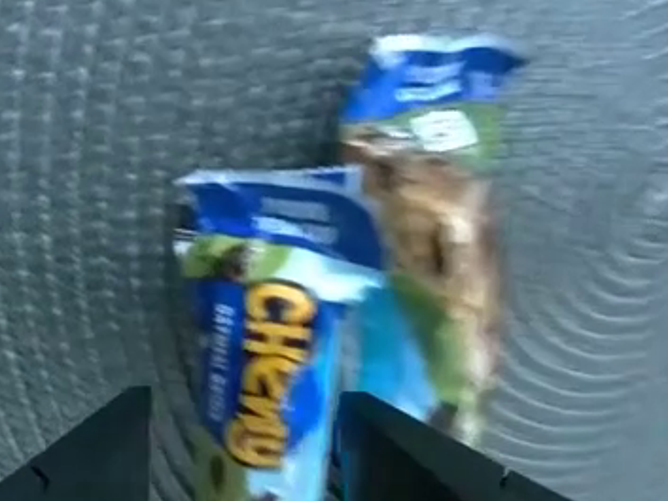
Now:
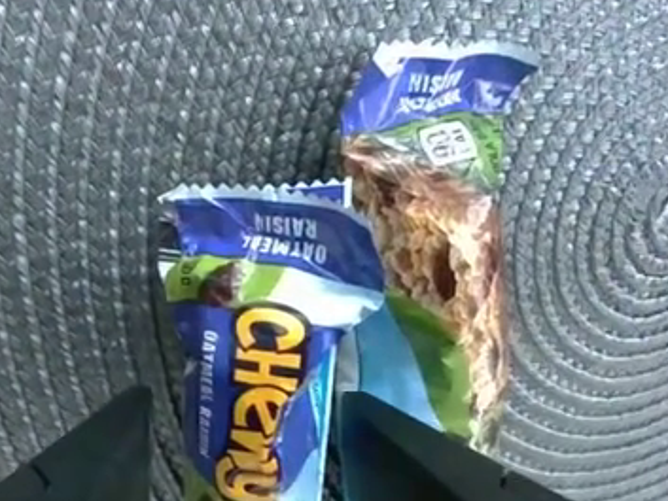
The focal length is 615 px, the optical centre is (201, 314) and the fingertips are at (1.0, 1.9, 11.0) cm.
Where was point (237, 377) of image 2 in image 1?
[248, 346]
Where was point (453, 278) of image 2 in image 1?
[449, 257]
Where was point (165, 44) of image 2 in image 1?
[181, 37]
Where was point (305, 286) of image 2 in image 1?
[312, 264]
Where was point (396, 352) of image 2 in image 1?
[396, 327]
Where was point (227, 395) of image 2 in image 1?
[238, 363]
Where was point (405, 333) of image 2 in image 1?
[405, 309]
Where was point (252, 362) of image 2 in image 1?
[262, 333]
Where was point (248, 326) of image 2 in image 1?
[259, 300]
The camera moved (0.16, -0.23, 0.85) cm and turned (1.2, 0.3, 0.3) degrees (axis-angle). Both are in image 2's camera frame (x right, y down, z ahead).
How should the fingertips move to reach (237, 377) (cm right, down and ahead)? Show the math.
Same point in image 1: (248, 346)
Lens distortion: small
Without the rotation = (248, 346) rotated by (-1.2, -0.3, -0.3) degrees = (245, 359)
Disparity in y = 359 - 377 = -18 px
Pixels from centre = 359 - 314 = 45 px
Depth = (focal length * move down - pixels from centre * move ahead) / disparity = (615 * (-0.23) - 45 * 0.85) / (-18) = (-141.45 - 38.25) / (-18) = -179.7 / (-18) = 10.0 cm
Right of the camera = (x - centre x) * depth / focal length = (237 - 201) * 10.0 / 615 = 0.6 cm
Down from the camera = (y - centre y) * depth / focal length = (377 - 314) * 10.0 / 615 = 1.0 cm
Offset = (right, down, depth) - fingertips = (0.6, 1.0, 10.0) - (1.0, 1.9, 11.0) = (-0.4, -0.9, -1.0) cm
If I closed now, would that point be between the fingertips? maybe
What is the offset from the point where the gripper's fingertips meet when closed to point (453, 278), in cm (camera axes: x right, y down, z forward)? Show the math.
Same point in image 1: (449, 257)
Lens distortion: small
Without the rotation = (449, 257) rotated by (-1.2, -0.3, -0.3) degrees = (445, 269)
Disparity in y = 269 - 278 = -9 px, too small to triangulate
Estimated depth: about 10.6 cm
Right of the camera = (x - centre x) * depth / focal length = (453 - 201) * 10.6 / 615 = 4.3 cm
Down from the camera = (y - centre y) * depth / focal length = (278 - 314) * 10.6 / 615 = -0.6 cm
Offset = (right, down, depth) - fingertips = (4.3, -0.6, 10.6) - (1.0, 1.9, 11.0) = (3.3, -2.5, -0.4) cm
If I closed now, would that point be between the fingertips? no
